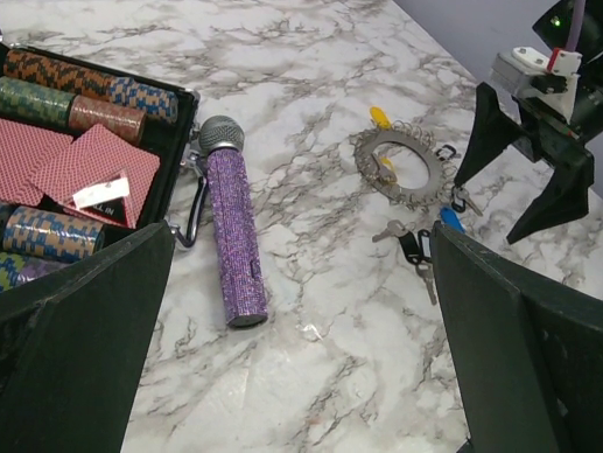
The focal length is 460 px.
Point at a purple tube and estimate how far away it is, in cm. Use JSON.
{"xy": [244, 298], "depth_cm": 39.5}
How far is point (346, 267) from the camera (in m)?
0.494
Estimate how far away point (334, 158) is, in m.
0.598
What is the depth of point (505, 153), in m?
0.747
